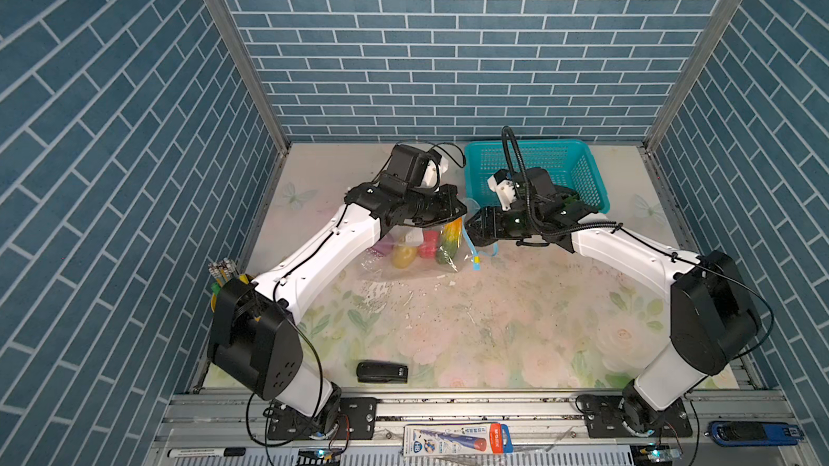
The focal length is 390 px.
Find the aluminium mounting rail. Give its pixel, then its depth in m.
(547, 446), 0.725 m
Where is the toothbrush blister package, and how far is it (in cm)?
(435, 439), 72.2 cm
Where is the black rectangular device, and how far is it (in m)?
(373, 371), 0.776 m
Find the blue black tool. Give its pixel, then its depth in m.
(721, 432), 0.730 m
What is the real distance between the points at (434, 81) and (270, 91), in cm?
47.5
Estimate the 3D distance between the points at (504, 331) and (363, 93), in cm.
74.3
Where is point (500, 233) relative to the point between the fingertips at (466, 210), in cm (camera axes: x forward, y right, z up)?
-3.1, 6.8, -4.5
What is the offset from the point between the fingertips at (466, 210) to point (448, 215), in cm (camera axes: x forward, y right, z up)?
-10.5, -3.5, -0.1
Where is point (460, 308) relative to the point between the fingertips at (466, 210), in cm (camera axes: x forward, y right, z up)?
8.9, -1.0, -23.5
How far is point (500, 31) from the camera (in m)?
0.976
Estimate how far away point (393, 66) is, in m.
1.049
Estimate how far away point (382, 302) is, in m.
0.907
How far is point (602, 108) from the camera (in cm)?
116.8
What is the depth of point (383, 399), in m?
0.787
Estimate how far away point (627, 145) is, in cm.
126.8
